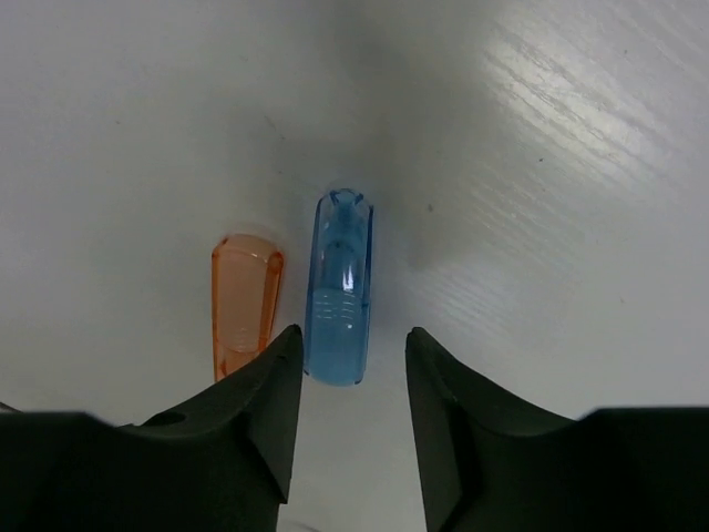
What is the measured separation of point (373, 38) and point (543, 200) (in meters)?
0.08

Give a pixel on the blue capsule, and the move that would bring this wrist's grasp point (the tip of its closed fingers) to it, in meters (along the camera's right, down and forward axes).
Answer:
(340,290), offset (-0.005, -0.014, 0.014)

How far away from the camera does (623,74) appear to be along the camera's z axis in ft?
0.42

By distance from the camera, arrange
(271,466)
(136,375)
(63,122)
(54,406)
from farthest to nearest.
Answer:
(54,406)
(136,375)
(63,122)
(271,466)

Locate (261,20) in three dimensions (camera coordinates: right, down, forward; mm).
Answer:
(-31, -78, 135)

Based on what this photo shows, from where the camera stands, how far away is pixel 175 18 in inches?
5.43

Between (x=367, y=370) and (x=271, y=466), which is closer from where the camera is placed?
(x=271, y=466)

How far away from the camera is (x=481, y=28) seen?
0.13 metres

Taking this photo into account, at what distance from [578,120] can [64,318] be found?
0.771 ft

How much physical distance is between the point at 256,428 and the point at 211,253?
4.62 inches

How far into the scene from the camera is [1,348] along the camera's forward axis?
22.6 cm

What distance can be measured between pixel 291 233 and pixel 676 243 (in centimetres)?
13.7

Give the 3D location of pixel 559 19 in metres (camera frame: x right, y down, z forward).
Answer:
(0.056, -0.072, 0.123)

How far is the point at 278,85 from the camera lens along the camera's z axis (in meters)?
0.14

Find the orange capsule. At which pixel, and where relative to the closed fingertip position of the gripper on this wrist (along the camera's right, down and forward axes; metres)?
(245, 302), offset (-0.045, -0.009, 0.028)

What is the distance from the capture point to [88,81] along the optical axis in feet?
0.50

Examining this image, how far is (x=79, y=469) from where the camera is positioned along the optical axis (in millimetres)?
33

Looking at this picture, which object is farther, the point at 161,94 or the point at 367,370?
the point at 367,370

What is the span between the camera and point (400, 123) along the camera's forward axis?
0.14 meters
